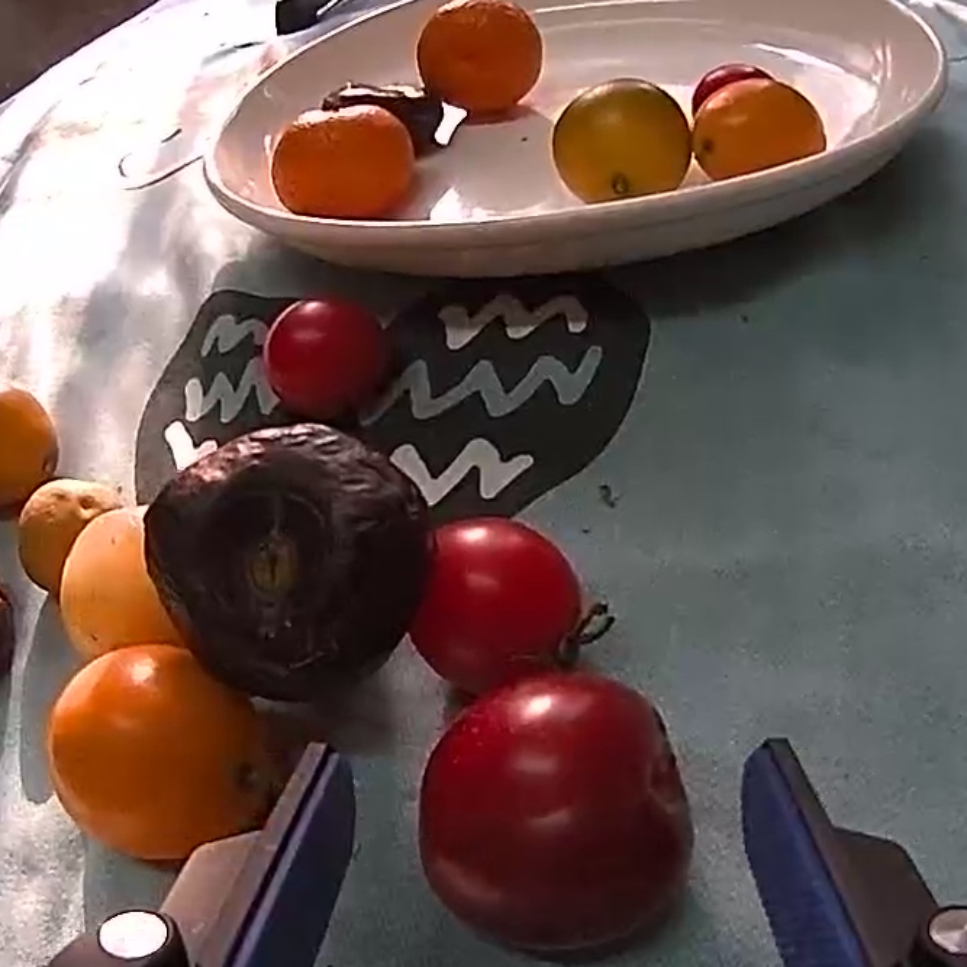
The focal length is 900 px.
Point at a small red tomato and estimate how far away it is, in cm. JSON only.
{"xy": [324, 351], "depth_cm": 20.9}
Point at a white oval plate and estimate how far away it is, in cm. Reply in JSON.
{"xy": [750, 5], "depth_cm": 32.4}
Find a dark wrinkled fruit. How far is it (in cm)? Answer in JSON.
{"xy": [290, 541], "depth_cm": 13.4}
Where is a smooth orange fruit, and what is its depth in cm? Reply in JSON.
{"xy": [163, 764], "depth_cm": 12.9}
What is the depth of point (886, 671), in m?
0.147
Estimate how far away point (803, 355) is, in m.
0.202
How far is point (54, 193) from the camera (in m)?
0.368
